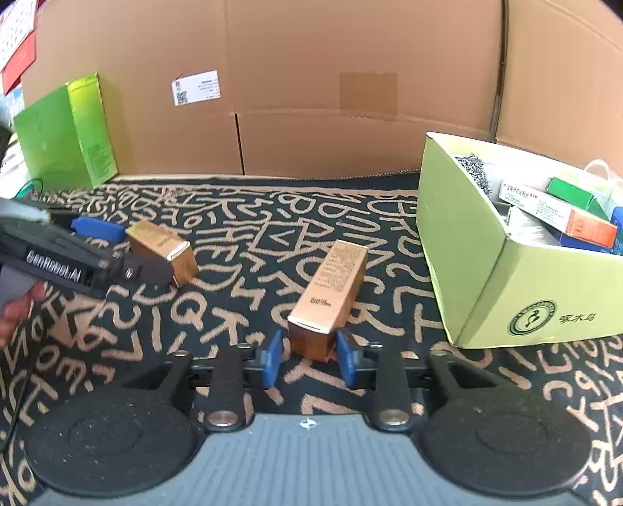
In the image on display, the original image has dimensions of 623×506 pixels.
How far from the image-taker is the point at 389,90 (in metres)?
0.294

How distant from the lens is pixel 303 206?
314 millimetres

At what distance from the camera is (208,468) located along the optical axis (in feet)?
0.133

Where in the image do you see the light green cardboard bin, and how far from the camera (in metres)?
[486, 265], 0.124 metres

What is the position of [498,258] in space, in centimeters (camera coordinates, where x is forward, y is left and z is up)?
(11.3, -8.6, 0.3)

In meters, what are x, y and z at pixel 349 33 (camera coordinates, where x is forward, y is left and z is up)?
(0.254, -0.044, 0.271)

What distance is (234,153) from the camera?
383 millimetres

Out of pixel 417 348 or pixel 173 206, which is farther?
pixel 173 206

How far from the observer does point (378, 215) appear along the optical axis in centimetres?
29.6

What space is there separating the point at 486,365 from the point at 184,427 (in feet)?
0.568

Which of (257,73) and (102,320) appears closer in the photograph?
(102,320)

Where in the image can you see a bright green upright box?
[65, 132]

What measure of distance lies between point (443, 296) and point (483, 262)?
2.27 inches

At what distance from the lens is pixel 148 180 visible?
0.408m

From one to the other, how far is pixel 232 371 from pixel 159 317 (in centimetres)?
13.9

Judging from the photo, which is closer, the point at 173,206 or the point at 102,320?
the point at 102,320

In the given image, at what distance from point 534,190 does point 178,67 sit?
1.496 ft

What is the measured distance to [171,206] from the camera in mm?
322

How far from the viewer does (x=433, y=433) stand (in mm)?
49
